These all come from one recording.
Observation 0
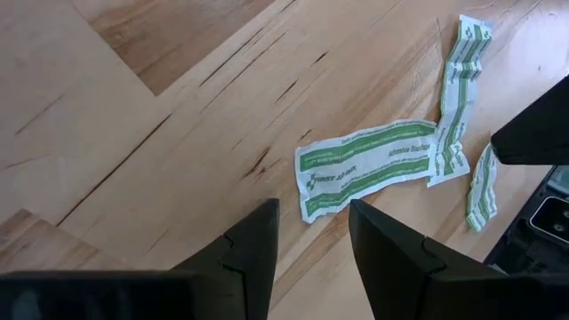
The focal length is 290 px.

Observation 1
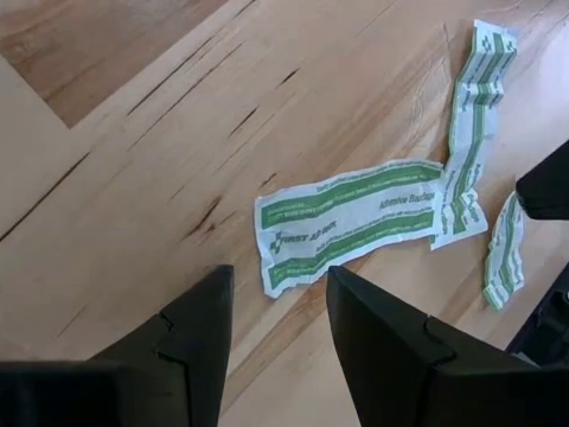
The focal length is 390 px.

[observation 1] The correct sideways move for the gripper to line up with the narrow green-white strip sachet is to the right.
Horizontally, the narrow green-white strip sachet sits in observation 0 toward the right.
